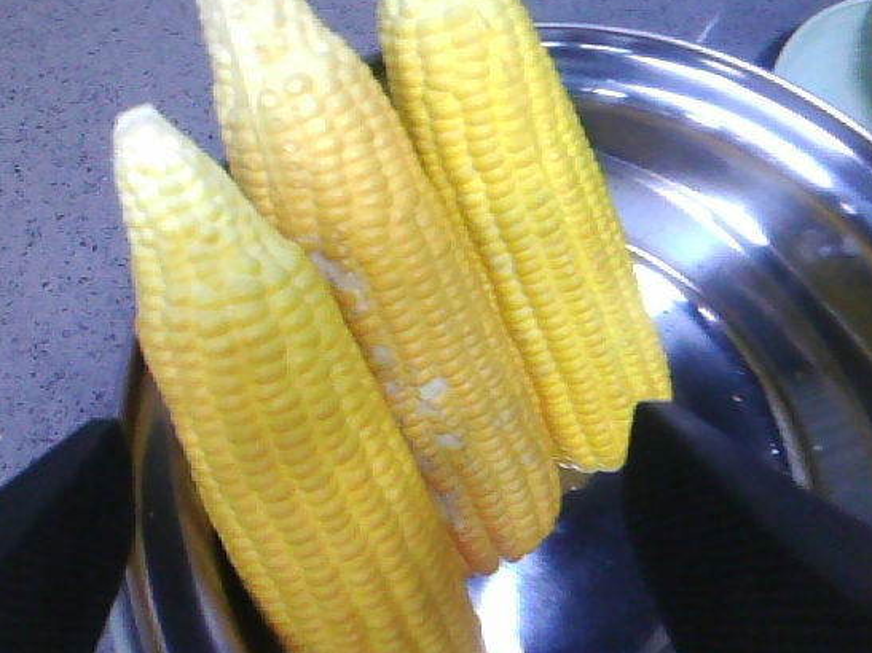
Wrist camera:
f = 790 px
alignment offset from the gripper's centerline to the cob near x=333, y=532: 0.3 in left, 1.7 in down
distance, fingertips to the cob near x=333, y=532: 2.2 in
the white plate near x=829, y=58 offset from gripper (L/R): 9.2 in right
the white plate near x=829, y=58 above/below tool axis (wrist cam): 0.8 in up
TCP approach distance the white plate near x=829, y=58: 12.2 in
